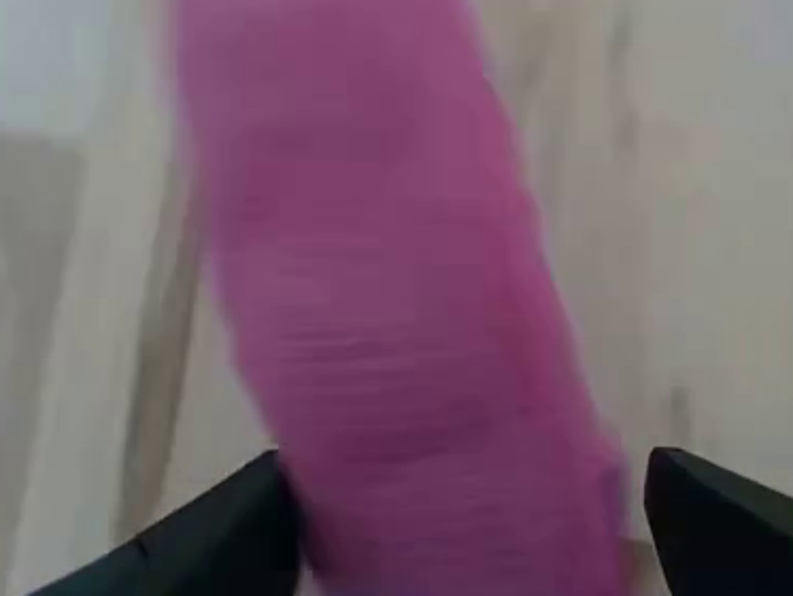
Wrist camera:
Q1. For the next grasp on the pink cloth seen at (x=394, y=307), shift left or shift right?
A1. left

